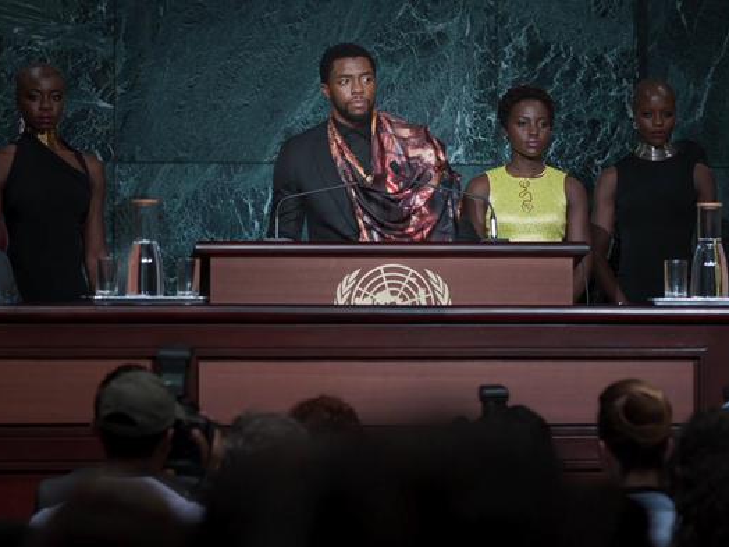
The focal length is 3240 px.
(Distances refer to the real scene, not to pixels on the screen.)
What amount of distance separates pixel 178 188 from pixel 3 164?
365cm

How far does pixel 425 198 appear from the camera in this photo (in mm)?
13405

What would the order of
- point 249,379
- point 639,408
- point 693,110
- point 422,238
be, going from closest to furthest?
point 639,408 → point 249,379 → point 422,238 → point 693,110

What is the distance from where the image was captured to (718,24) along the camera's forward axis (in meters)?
18.1

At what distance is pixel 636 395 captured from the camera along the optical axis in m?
6.33

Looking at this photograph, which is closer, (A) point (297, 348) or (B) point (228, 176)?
(A) point (297, 348)

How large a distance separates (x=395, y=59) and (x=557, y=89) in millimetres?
933

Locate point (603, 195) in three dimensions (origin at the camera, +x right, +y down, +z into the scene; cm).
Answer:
(113, -37, 1536)

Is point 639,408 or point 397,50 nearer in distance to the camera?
point 639,408

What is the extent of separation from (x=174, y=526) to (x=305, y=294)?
422 inches

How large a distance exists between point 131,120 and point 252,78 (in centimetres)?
73

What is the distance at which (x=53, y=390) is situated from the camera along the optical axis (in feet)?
32.6

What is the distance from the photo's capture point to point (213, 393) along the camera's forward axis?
9938mm

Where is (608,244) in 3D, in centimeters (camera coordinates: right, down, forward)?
(113, -14, 1504)

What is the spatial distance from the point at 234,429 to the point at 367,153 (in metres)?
10.5

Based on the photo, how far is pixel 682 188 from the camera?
15.2 meters

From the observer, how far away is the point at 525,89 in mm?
14359

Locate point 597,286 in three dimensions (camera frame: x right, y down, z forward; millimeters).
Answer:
(1016, 55, 14170)

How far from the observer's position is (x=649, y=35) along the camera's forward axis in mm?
18157

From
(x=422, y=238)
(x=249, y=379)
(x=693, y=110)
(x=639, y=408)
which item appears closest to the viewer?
(x=639, y=408)

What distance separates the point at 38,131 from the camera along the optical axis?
14717 millimetres

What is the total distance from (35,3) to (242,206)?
165cm

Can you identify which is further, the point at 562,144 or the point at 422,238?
the point at 562,144
